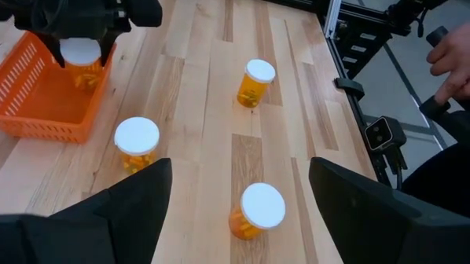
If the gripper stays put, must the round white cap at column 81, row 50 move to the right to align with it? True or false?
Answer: True.
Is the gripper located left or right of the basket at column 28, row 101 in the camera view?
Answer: Right.
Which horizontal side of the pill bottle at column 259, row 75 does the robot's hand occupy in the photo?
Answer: Left.
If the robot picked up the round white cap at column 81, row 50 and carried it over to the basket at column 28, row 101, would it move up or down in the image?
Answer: Down.
